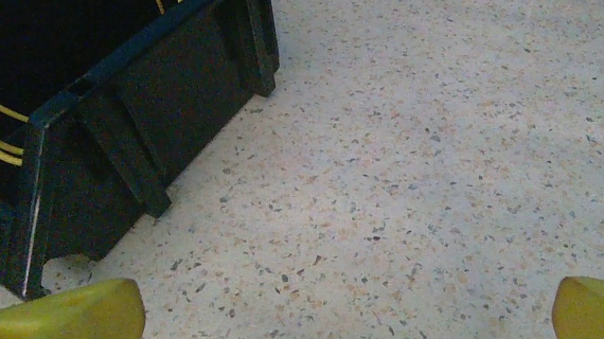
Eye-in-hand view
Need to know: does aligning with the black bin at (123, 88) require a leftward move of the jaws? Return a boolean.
true
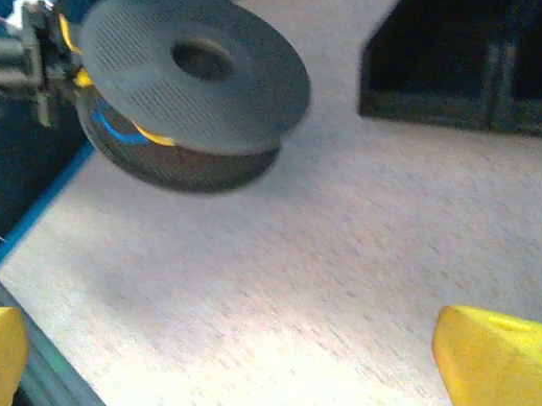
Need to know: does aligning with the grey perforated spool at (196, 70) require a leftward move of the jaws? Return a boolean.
true
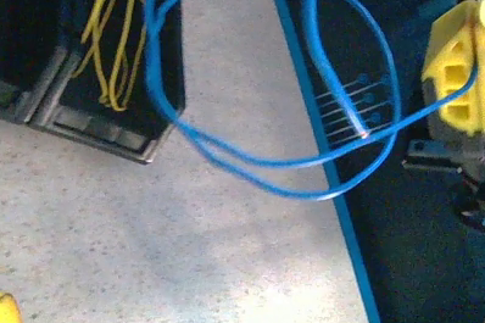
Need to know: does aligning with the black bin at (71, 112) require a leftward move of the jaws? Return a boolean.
true
